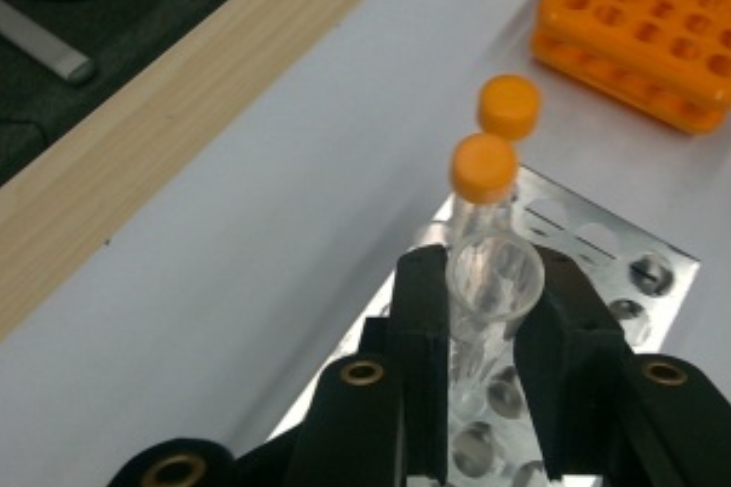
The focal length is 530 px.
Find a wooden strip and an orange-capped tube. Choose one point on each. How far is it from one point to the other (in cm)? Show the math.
Wooden strip: pixel (27, 236), depth ≈ 31.2 cm
Orange-capped tube: pixel (509, 95), depth ≈ 17.4 cm
Gap across the image ≈ 27.2 cm
Depth gap = 31.2 - 17.4 = 13.8 cm
Straight-line distance = √(gap across the image² + depth gap²) = √(27.2² + 13.8²) = 30.5 cm
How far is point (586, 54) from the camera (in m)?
0.317
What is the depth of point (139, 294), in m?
0.276
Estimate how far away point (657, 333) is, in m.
0.198
